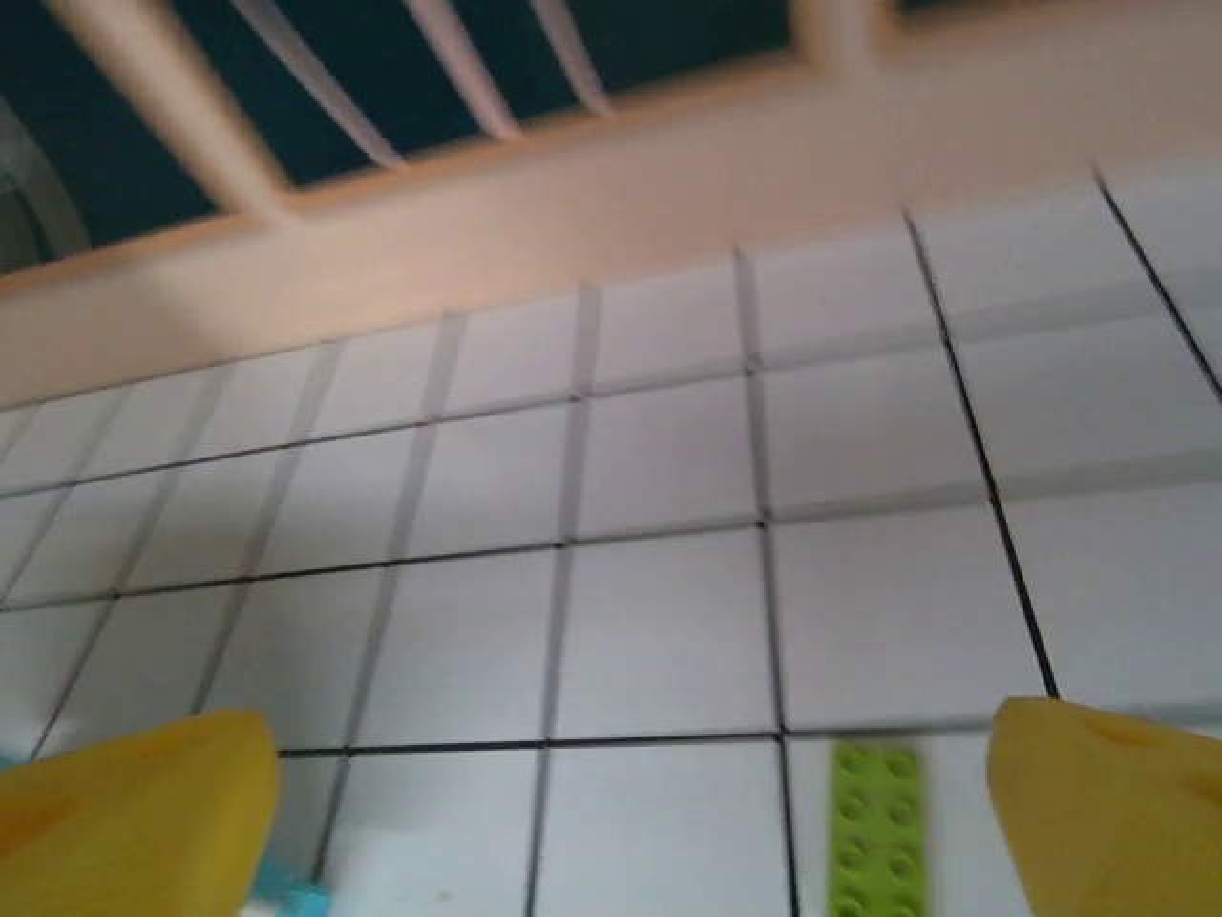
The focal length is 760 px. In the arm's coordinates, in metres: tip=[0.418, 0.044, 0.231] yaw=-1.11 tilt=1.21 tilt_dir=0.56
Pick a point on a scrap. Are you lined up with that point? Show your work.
Scrap: at (877, 830)
Spot straight below the gripper: below the image
Offset right in the image ≈ 0.036 m
Offset up in the image ≈ 0.045 m
Image right, in the arm's axes = (cos(yaw), sin(yaw)) = (cos(-1.11), sin(-1.11)) = (0.445, -0.896)
Image up, in the arm's axes = (-sin(yaw), cos(yaw)) = (0.896, 0.445)
Move = offset right * image right + offset up * image up = 0.036 * (0.445, -0.896) + 0.045 * (0.896, 0.445) = (0.056, -0.012) m
Target = tip + move = (0.418, 0.044) + (0.056, -0.012) = (0.474, 0.032) m
Distance to move = sqrt(0.056^2 + (-0.012)^2) = 0.057 m
Lined up (within 0.02 m)? 0.057 >= 0.02, so no
